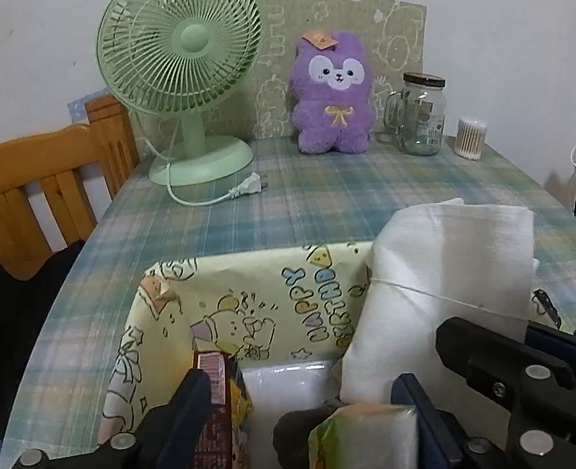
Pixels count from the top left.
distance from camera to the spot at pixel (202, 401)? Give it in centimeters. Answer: The depth is 9.6 centimeters.
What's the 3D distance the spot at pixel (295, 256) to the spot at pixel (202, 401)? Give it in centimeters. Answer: Close to 8.6 centimeters.
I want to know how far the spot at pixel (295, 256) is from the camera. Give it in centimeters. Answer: Around 16.4 centimeters.
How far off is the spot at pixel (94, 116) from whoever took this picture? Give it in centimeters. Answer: The depth is 50.9 centimeters.
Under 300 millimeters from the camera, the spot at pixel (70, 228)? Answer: no
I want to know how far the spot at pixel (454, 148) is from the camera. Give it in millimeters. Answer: It's roughly 569 millimeters from the lens.
